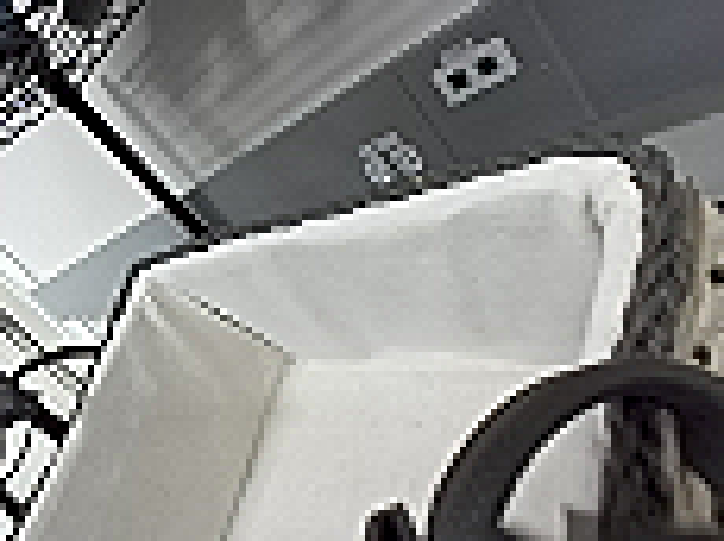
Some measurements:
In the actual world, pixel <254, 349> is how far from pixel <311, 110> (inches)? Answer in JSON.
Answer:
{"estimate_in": 12.0}
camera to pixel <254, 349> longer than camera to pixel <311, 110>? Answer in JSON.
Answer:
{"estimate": false}
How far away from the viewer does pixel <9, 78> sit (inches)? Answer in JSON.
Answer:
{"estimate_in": 20.7}
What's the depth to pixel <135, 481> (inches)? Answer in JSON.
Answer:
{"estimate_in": 14.4}
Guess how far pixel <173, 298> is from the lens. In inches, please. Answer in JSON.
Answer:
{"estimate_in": 15.6}
